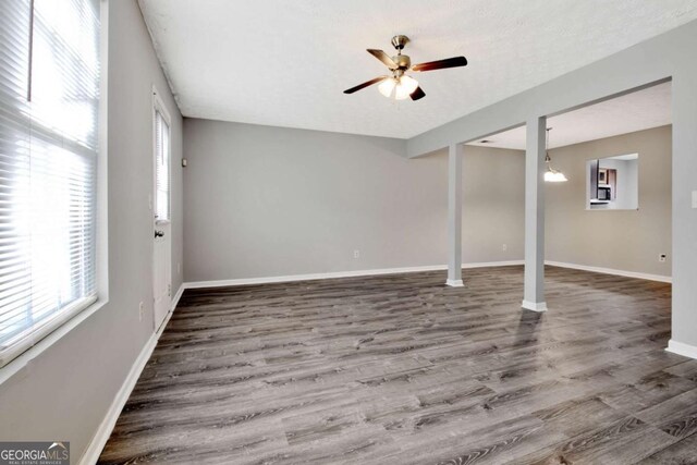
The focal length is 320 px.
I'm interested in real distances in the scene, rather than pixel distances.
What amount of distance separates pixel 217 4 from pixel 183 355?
255 cm

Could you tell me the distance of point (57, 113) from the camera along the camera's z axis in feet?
3.88

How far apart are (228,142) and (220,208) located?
1.03 m

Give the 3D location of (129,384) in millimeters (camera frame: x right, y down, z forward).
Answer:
(-1307, 908, 1899)

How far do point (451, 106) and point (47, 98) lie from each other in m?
4.10

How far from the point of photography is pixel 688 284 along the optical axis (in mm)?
2428

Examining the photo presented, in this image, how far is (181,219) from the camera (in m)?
4.48

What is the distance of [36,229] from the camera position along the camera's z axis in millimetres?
1067

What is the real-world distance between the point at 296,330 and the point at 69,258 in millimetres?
2016

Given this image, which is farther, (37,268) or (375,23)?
(375,23)

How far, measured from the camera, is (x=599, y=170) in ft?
20.6

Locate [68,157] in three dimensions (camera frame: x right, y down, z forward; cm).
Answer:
(-112, -30, 127)

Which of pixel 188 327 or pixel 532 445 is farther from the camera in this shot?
pixel 188 327

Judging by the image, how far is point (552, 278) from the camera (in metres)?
5.51

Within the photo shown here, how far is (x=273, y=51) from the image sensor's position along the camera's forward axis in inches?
111

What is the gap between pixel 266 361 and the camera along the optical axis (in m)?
2.37

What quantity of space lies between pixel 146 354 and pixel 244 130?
3636 mm

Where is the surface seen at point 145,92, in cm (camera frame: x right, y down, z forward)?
(-154, -107, 242)

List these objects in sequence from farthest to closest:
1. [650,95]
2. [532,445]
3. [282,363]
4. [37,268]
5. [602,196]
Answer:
[602,196]
[650,95]
[282,363]
[532,445]
[37,268]

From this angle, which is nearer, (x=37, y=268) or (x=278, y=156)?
(x=37, y=268)

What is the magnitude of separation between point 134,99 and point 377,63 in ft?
6.74

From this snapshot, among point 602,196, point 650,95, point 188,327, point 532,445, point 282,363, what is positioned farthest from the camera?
point 602,196

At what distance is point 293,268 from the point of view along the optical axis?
5316mm
